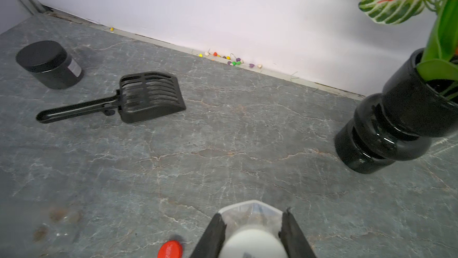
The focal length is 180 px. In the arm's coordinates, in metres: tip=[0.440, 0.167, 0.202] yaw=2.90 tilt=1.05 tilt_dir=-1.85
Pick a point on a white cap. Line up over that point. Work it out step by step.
White cap: at (252, 247)
Where the gripper would land: (242, 241)
Offset right in the image: about -0.002 m
Offset up in the image: about -0.010 m
Image right, in the arm's axes = (cos(yaw), sin(yaw)) = (cos(2.90), sin(2.90)) = (-0.971, 0.239)
Image up, in the arm's axes = (-sin(yaw), cos(yaw)) = (-0.239, -0.971)
Move = offset right * image right + offset up * image up = -0.002 * (-0.971, 0.239) + (-0.010) * (-0.239, -0.971) = (0.004, 0.009) m
Target = tip + move = (0.440, 0.167) + (0.004, 0.009) = (0.444, 0.176) m
Length of the move = sqrt(0.004^2 + 0.009^2) = 0.010 m
Lined up already (within 0.02 m)? 0.010 < 0.02, so yes
